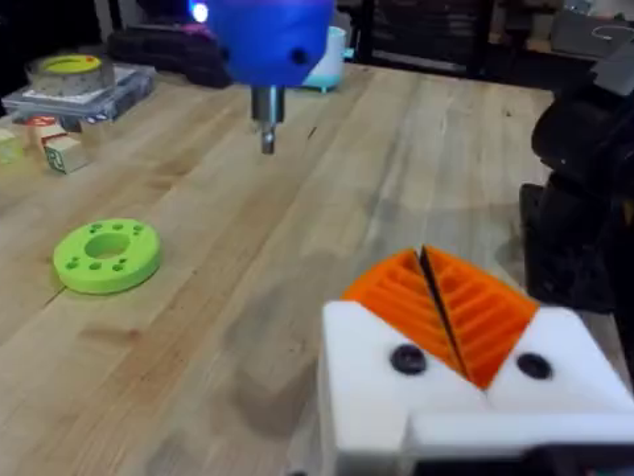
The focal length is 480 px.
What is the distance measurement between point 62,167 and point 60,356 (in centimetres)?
28.1

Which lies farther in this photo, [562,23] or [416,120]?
[562,23]

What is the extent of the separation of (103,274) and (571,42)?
1.91m

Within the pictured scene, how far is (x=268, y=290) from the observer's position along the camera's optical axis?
0.41m

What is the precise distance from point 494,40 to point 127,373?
1877 millimetres

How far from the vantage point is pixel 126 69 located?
741 mm

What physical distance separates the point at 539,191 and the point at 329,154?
254 mm

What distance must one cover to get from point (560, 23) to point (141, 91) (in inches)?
64.03

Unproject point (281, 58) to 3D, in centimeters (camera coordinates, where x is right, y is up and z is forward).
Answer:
(-1.0, 5.3, 14.3)

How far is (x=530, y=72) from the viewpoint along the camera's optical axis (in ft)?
5.49

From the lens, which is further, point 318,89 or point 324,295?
point 318,89

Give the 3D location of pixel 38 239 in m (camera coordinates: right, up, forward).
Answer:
(-0.265, -0.002, 0.450)

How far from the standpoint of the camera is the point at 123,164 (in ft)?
1.89

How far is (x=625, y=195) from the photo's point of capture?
40.8 centimetres

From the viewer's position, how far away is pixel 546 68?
66.96 inches

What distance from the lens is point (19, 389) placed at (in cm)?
32.0

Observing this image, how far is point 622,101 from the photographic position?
37.9 centimetres

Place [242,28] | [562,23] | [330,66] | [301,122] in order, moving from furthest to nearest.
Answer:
1. [562,23]
2. [330,66]
3. [301,122]
4. [242,28]

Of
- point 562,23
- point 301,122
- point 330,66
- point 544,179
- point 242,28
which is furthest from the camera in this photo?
point 562,23

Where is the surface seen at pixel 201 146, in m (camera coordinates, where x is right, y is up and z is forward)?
(-0.152, 0.120, 0.627)

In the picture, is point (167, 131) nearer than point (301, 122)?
Yes

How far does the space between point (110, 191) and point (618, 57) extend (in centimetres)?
49.7

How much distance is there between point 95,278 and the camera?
1.262 ft
